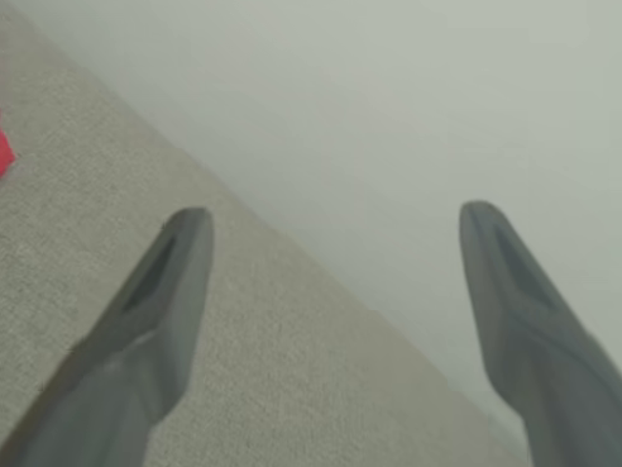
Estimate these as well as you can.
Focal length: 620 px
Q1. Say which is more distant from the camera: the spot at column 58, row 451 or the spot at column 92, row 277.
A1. The spot at column 92, row 277.

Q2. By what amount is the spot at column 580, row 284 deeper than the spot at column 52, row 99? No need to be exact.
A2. Around 13in.

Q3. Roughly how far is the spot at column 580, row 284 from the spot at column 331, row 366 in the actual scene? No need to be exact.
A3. Around 17in.

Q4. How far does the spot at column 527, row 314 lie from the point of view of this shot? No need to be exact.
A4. Around 3in.

